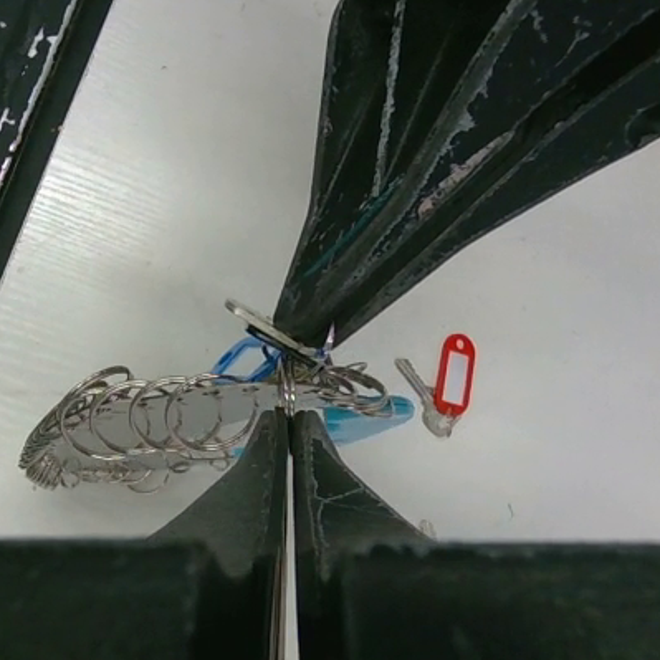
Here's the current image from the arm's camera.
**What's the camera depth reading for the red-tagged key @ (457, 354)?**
about 37.4 cm

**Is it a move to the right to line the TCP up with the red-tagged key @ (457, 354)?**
yes

